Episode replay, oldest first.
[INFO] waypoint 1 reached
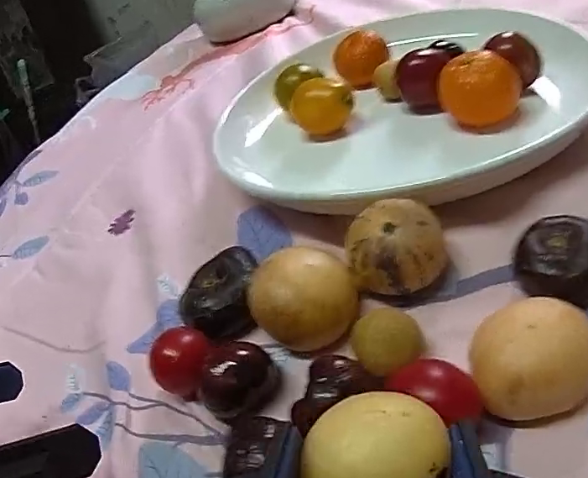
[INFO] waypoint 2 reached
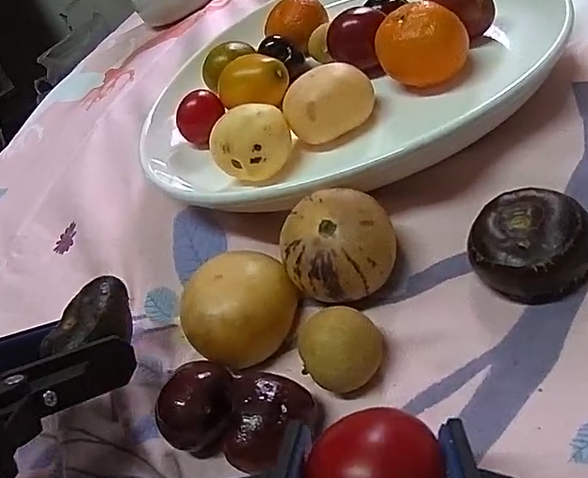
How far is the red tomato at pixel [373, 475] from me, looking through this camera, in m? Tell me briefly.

Roughly 0.097 m from the viewpoint.

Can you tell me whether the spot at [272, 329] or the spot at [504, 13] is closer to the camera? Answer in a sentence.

The spot at [272, 329] is closest.

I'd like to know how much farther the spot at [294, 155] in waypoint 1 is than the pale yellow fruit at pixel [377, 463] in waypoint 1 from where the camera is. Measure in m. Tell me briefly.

Close to 0.233 m.

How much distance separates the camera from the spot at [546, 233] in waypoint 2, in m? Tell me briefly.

Depth: 0.150 m.

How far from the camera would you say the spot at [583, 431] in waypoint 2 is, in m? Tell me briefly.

Maybe 0.120 m.

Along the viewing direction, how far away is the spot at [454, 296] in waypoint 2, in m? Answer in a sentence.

I'd estimate 0.174 m.

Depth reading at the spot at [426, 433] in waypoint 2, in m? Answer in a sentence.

Its depth is about 0.105 m.

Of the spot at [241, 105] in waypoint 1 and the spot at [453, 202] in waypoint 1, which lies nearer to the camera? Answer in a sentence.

The spot at [453, 202] in waypoint 1 is in front.

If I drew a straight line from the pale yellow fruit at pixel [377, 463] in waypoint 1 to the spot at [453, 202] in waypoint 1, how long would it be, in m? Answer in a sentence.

The distance is about 0.174 m.

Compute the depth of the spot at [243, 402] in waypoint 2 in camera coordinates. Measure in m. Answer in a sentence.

I'd say 0.158 m.

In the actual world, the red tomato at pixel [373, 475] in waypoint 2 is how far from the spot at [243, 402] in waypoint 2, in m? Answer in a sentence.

The distance is about 0.069 m.

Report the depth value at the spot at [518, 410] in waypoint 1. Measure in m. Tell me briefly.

Somewhere near 0.145 m.

